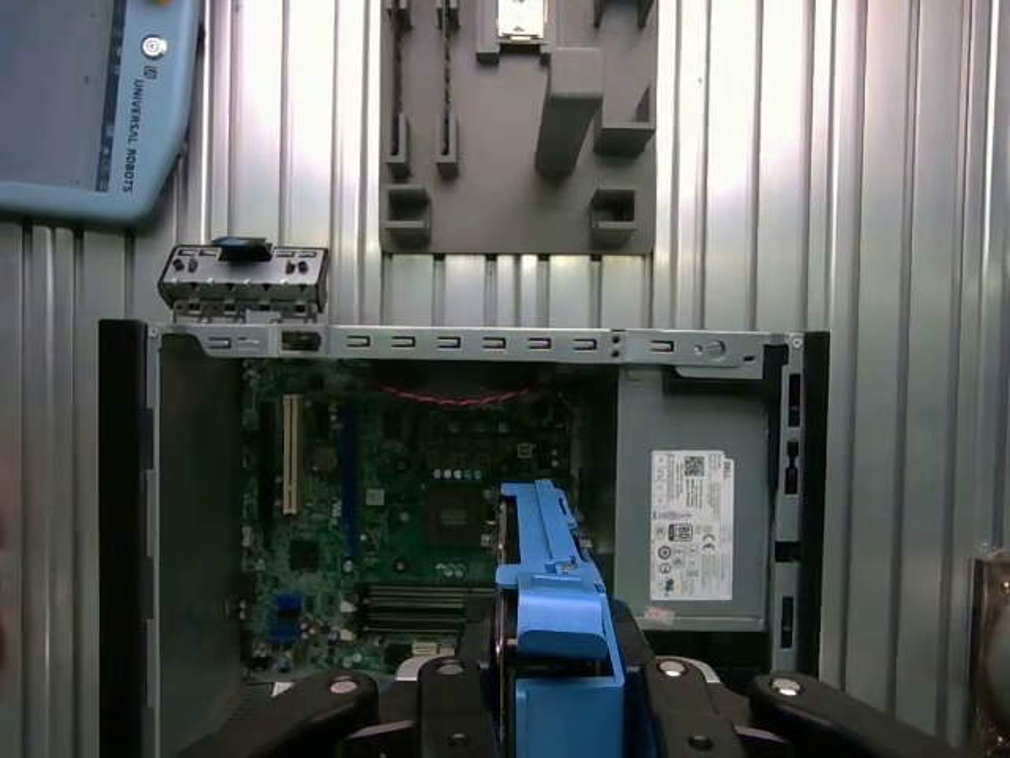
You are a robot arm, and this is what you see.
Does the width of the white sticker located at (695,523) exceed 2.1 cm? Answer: yes
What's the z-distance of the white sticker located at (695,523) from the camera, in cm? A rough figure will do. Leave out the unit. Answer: 32
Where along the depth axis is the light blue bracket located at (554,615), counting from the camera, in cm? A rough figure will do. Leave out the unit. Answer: 12
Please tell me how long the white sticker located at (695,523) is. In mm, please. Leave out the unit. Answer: 78
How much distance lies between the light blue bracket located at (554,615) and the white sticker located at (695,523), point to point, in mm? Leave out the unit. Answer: 215
